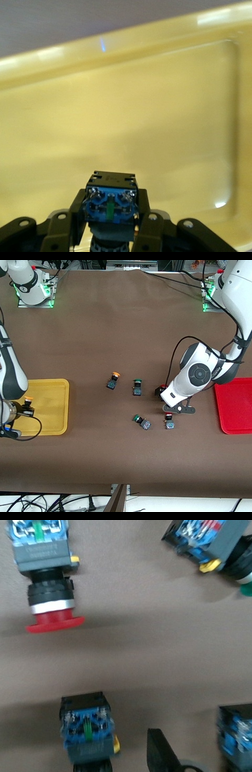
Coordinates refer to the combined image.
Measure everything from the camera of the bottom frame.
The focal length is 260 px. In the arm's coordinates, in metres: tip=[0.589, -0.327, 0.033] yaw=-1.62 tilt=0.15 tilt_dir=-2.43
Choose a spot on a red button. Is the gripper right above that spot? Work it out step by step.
Red button: at (86, 730)
Where the gripper would land: (70, 724)
Offset right in the picture ≈ 0.010 m
Offset up in the picture ≈ -0.005 m
Picture right, in the arm's axes = (cos(yaw), sin(yaw)) = (cos(-1.62), sin(-1.62)) = (-0.049, -0.999)
Picture up, in the arm's axes = (-sin(yaw), cos(yaw)) = (0.999, -0.049)
Move = offset right × picture right + offset up × picture up = 0.010 × (-0.049, -0.999) + (-0.005) × (0.999, -0.049) = (-0.005, -0.010) m
Target = tip + move = (0.589, -0.327) + (-0.005, -0.010) = (0.584, -0.337) m
Length of the move = √((-0.005)² + (-0.010)²) = 0.011 m
Lined up (within 0.02 m)? 0.011 < 0.02, so yes
